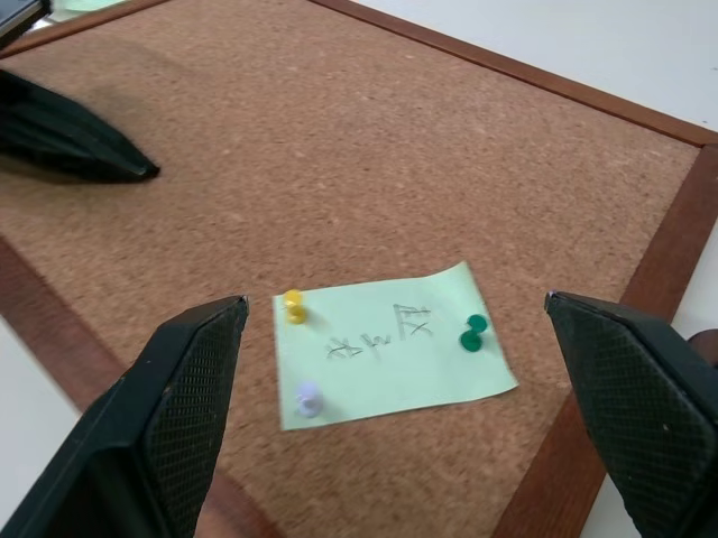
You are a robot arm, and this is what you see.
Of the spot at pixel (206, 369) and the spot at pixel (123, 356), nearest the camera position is the spot at pixel (206, 369).
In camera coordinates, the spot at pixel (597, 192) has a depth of 20.5 centimeters.
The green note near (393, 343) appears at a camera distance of 15.3 centimeters.
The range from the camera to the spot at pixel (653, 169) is 21.7 centimeters.
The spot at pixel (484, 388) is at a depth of 14.3 centimeters.
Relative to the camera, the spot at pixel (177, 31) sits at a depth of 29.9 centimeters.
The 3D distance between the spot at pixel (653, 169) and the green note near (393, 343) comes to 16.8 centimeters.
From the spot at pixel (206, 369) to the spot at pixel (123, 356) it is 8.7 centimeters.
